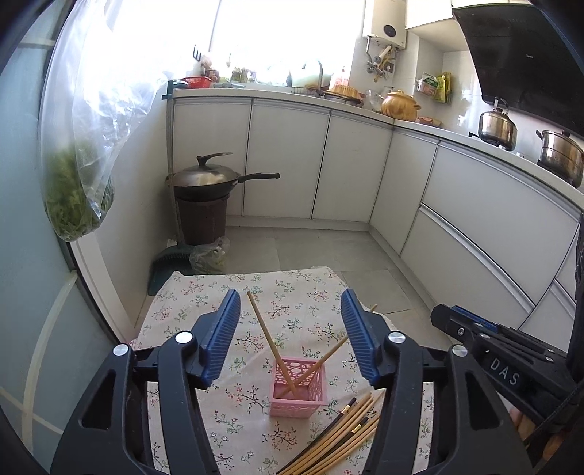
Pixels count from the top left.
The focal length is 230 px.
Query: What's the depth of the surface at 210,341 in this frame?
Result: Approx. 3.1 inches.
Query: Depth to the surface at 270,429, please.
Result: Approx. 10.5 inches.
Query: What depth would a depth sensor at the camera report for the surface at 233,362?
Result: Approx. 14.5 inches.
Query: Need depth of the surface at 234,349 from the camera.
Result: Approx. 15.4 inches.
